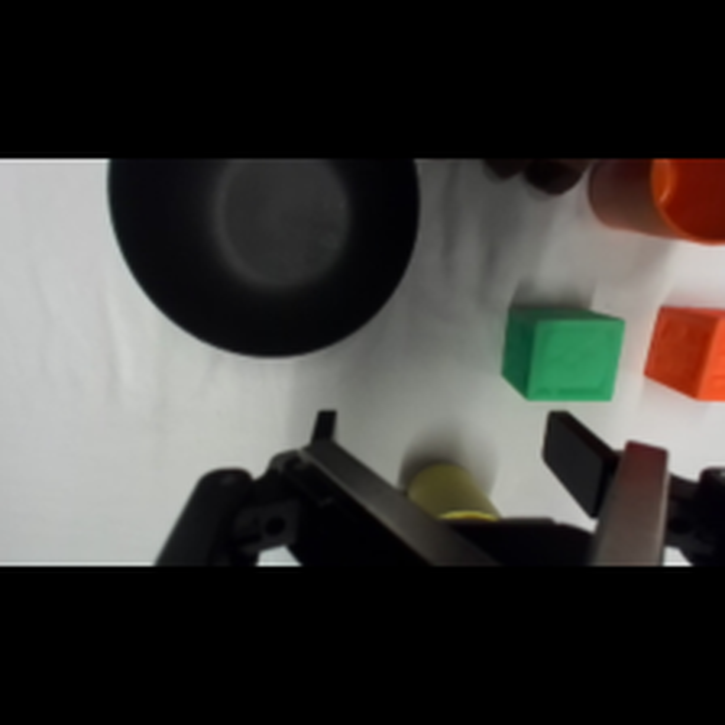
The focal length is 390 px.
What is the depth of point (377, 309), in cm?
23.3
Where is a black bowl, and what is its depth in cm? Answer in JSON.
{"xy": [260, 244], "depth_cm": 28.6}
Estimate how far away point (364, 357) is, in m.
0.31
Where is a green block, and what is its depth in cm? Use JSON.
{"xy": [561, 354], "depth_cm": 25.3}
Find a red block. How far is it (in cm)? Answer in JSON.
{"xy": [687, 354], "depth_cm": 26.6}
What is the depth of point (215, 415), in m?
0.33
